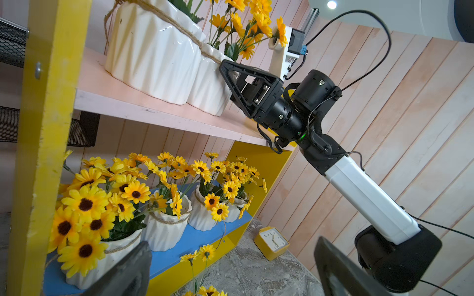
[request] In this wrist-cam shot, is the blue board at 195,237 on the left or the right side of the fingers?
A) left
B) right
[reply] A
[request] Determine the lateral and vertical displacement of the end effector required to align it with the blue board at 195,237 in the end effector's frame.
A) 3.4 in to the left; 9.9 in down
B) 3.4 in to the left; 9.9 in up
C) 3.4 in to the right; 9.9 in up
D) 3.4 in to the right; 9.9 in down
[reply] A
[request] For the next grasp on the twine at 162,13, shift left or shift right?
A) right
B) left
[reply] B
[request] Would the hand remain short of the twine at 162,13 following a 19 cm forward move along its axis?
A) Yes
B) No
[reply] B
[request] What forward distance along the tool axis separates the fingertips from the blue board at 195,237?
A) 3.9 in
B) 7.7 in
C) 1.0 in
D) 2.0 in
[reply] B
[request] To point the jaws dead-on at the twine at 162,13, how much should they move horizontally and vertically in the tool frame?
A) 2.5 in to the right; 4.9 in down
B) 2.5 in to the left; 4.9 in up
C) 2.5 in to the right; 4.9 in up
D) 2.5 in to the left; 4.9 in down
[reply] B
